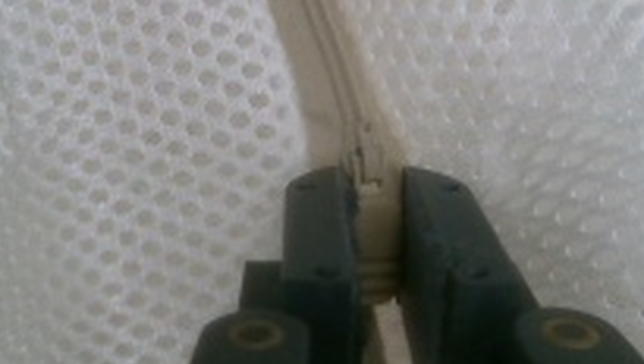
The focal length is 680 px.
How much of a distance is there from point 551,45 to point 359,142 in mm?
31

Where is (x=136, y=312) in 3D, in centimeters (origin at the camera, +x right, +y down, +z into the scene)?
(-2.7, 1.9, 9.8)

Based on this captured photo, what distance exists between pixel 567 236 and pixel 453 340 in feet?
0.110

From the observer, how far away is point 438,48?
102mm

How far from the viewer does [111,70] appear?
0.324 feet

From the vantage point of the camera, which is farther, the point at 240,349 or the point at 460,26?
the point at 460,26

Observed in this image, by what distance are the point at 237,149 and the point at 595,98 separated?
0.169 ft

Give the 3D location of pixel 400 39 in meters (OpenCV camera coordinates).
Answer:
(0.012, -0.022, 0.104)

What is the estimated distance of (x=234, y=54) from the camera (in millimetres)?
99

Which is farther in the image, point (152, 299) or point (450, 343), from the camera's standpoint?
point (152, 299)

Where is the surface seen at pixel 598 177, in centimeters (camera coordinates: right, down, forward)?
(3.9, -0.1, 9.8)

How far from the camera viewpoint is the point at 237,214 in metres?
0.098

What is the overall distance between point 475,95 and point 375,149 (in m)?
0.017

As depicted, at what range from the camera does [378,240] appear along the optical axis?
0.098m

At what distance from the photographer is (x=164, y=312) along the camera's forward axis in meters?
0.098

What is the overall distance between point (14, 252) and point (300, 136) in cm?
4.7

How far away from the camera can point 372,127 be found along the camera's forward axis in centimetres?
10.1

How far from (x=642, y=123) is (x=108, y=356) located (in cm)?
8.3

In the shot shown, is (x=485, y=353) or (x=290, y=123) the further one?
(x=290, y=123)

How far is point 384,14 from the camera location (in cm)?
10.5

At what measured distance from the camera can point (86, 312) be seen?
0.099 meters
